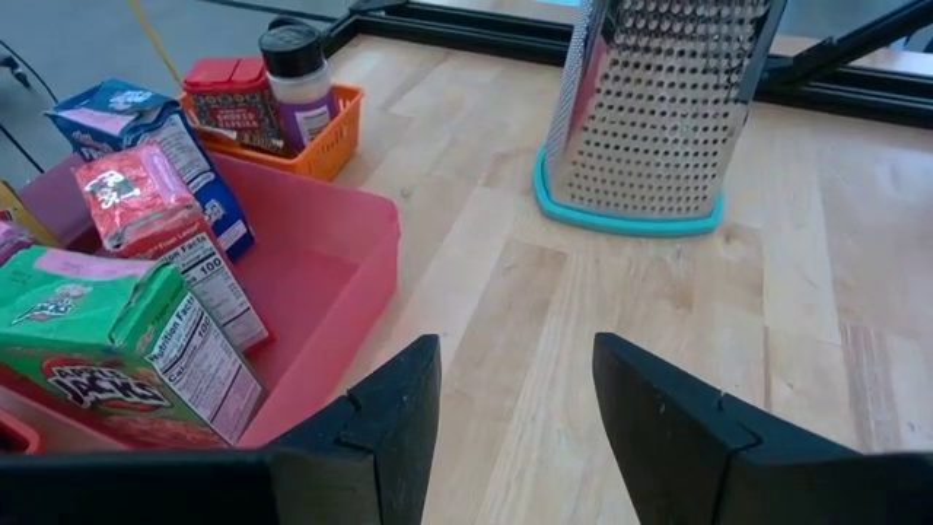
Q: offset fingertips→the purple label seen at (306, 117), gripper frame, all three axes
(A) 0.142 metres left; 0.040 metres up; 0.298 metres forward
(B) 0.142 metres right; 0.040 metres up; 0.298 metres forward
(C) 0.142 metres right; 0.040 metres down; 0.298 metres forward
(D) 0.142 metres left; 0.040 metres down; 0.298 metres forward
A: (A)
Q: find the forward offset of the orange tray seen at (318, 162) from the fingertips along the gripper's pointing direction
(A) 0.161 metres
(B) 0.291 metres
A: (B)
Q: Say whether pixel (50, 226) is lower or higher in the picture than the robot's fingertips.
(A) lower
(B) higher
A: (B)
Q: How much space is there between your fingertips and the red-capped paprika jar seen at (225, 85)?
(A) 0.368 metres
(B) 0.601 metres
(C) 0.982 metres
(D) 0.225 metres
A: (A)
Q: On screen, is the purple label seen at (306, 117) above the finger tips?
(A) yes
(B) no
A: (A)
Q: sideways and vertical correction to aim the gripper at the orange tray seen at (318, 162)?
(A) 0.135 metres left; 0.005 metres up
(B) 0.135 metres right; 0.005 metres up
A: (A)
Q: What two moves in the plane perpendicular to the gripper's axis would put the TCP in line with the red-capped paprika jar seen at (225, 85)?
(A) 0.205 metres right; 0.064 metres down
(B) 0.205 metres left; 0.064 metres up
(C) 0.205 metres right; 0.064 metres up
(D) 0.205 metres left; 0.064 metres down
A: (B)
